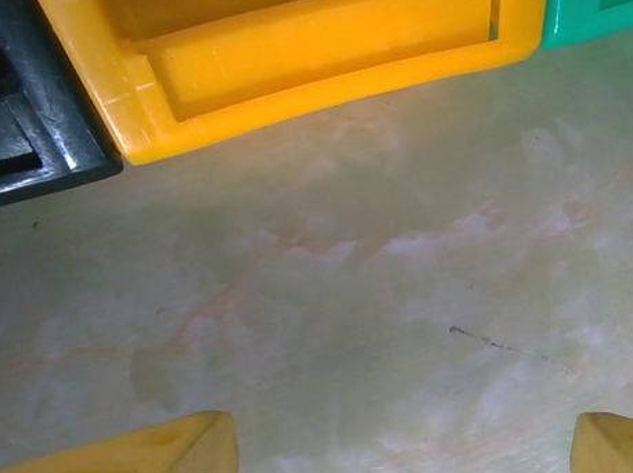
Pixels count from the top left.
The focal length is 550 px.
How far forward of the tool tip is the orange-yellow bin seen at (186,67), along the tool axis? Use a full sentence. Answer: Measured along the approach axis, the fingertips are short of the orange-yellow bin seen at (186,67) by 6cm.
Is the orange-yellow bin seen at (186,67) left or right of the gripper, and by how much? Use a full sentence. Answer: Taken left-right from the claw, the orange-yellow bin seen at (186,67) is located 5cm left.
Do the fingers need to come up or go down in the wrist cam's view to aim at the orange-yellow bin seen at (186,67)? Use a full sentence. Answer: To point right at the orange-yellow bin seen at (186,67), the image-frame shift for the gripper is up.
